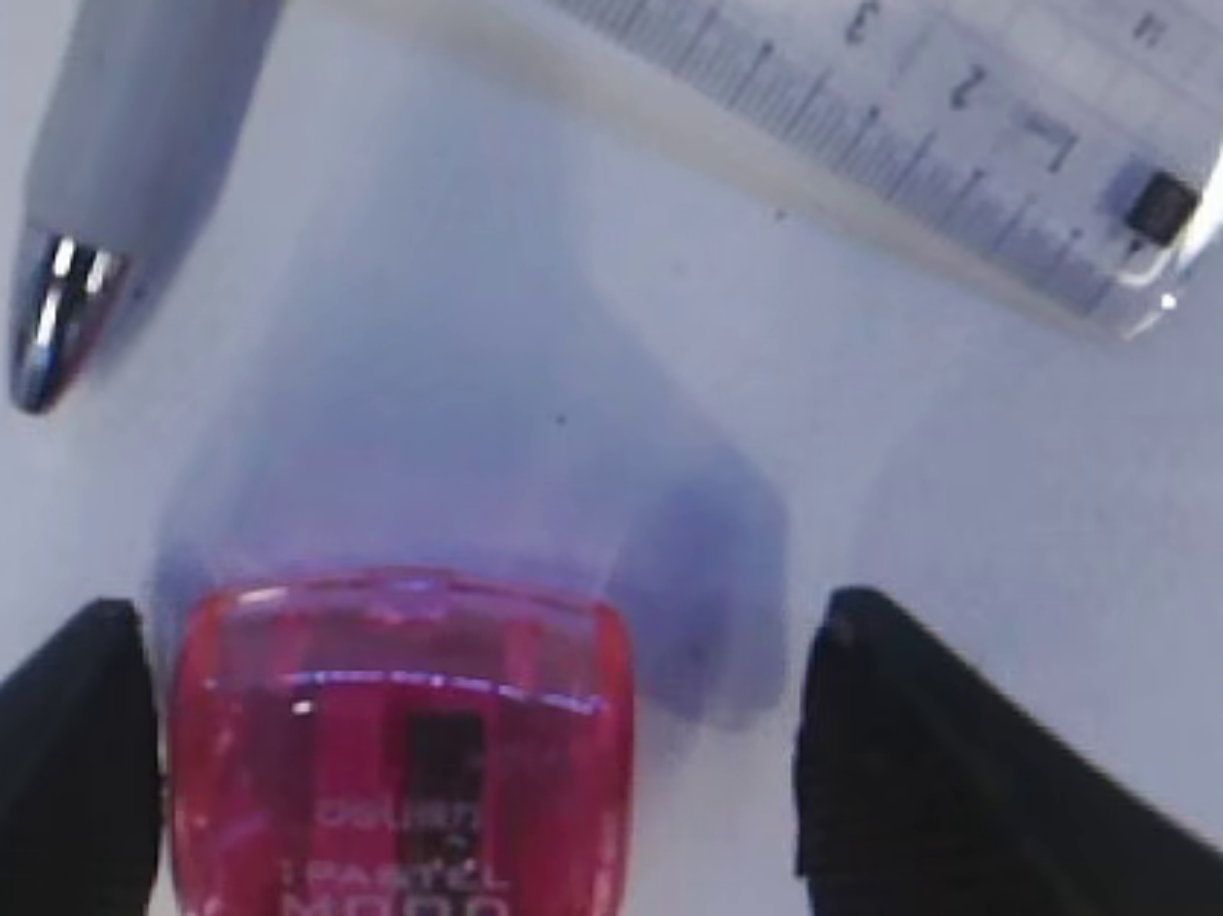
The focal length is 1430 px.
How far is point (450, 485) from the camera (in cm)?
12.2
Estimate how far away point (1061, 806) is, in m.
0.084
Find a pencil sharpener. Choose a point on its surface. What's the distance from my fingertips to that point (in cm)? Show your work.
Where the fingertips would meet: at (468, 635), depth ≈ 12.1 cm
Pencil sharpener: at (401, 742), depth ≈ 11.1 cm
Forward = object depth - fingertip depth = 11.1 - 12.1 = -1.0 cm
Right of the fingertips ≈ -0.5 cm
Down from the fingertips ≈ 0.6 cm
Distance = sqrt(forward^2 + right^2 + down^2) = sqrt((-1.0)^2 + (-0.5)^2 + 0.6^2) = 1.3 cm
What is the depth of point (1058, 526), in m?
0.123
